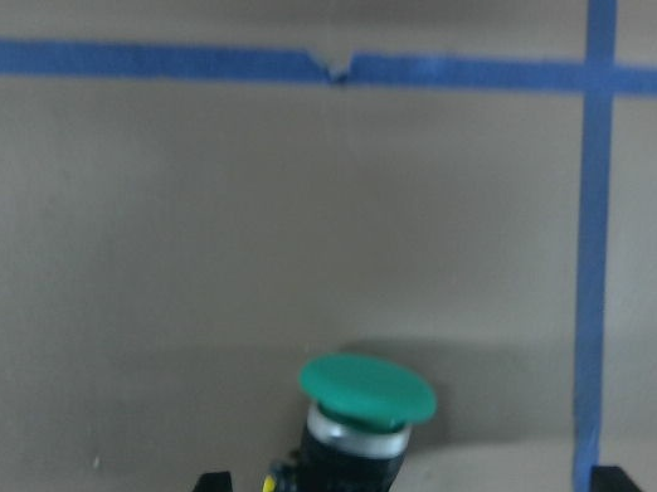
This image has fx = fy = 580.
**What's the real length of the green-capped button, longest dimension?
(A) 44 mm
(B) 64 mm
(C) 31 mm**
A

